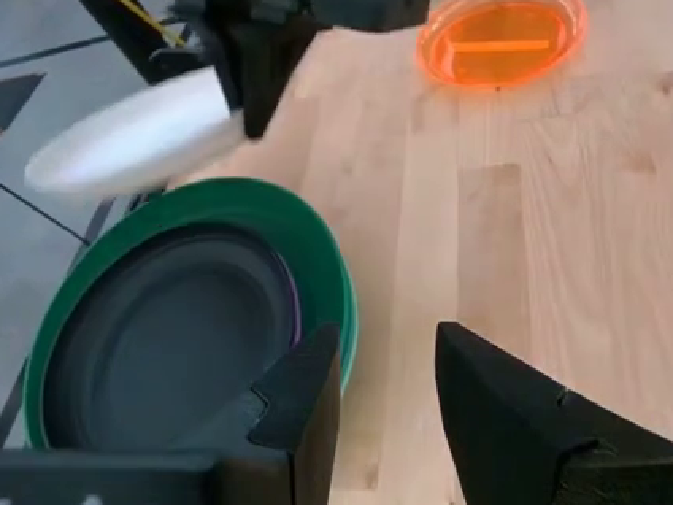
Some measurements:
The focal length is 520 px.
Work out how far the point at (523, 399) is from the camera's viewpoint.
2.8 in.
What is the distance between the camera and the point at (361, 405)?
13.4 in.
If I'm looking through this camera, how far away is the point at (605, 37)?
18.1 in.
Which one is less deep in the scene, the point at (446, 196) or the point at (424, 324)?
The point at (424, 324).
Estimate the distance between the camera and the point at (570, 91).
17.2 in.
Would you say the point at (348, 391) sits under 20 in away from the camera? Yes or no?
Yes.
Estimate the true distance between the point at (348, 391) and the point at (570, 91).
12.4 in.
How far apart, point to point, are the point at (605, 37) and the point at (523, 399)?
19.4 in.
